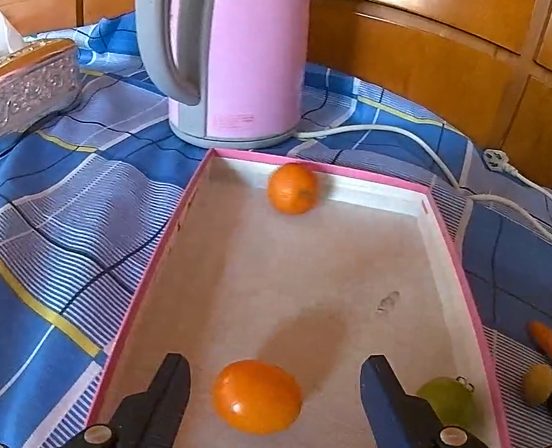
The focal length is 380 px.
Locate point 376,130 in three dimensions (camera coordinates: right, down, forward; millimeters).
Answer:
(121, -115, 434)

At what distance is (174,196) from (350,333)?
0.565 ft

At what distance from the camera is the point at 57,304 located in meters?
0.19

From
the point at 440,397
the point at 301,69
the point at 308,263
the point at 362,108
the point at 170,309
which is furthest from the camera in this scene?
the point at 362,108

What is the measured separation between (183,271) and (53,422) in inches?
4.56

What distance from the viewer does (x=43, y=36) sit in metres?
0.60

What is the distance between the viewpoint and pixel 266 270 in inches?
9.28

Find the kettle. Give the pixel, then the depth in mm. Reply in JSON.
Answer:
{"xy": [240, 21], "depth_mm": 282}

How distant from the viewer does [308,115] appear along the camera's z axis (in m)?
0.45

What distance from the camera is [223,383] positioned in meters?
0.14

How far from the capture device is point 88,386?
0.504ft

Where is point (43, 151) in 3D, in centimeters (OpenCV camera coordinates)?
(-24.5, -8.3, 33.8)

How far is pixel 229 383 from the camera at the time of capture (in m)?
0.14

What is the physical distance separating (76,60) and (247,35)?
260 millimetres

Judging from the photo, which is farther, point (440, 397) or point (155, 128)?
point (155, 128)

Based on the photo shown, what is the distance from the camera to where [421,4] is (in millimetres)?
396

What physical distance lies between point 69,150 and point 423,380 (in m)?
0.37

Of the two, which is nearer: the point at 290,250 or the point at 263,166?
the point at 290,250
